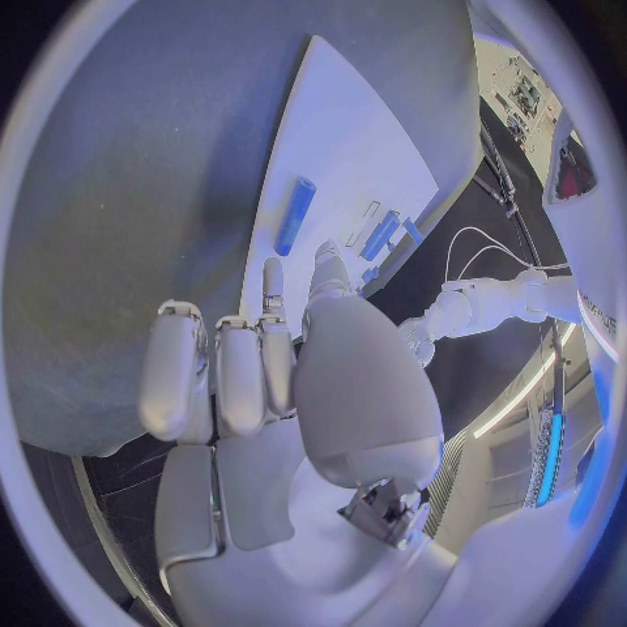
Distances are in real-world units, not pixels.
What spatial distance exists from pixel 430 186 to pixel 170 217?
364 millimetres

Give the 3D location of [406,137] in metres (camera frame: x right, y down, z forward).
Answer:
(0.097, -0.137, 0.122)

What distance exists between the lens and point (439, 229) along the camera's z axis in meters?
0.583

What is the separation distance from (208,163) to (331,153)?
3.14 inches

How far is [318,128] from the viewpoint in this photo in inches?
3.25

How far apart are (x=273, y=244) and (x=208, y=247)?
5.2 cm

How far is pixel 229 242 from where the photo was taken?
0.114m

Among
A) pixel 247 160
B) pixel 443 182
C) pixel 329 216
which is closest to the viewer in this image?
pixel 247 160

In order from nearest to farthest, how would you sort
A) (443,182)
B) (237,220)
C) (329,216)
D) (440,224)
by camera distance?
(237,220)
(329,216)
(443,182)
(440,224)

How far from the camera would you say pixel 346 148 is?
0.104 metres

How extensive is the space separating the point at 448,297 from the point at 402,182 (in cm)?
28.7

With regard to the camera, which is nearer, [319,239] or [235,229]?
[235,229]

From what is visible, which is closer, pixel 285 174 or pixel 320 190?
pixel 285 174

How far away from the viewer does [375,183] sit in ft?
0.503

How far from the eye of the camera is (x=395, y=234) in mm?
295

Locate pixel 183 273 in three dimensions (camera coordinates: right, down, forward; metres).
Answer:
(-0.086, -0.022, 0.104)

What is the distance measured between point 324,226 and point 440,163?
24.3 cm

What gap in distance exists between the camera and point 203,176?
0.230ft

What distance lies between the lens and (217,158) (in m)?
0.068

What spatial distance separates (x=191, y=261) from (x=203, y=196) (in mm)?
40

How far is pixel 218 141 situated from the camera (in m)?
0.062

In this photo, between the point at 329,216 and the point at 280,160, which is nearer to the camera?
the point at 280,160

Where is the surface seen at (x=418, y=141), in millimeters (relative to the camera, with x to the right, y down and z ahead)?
(122, -150, 134)
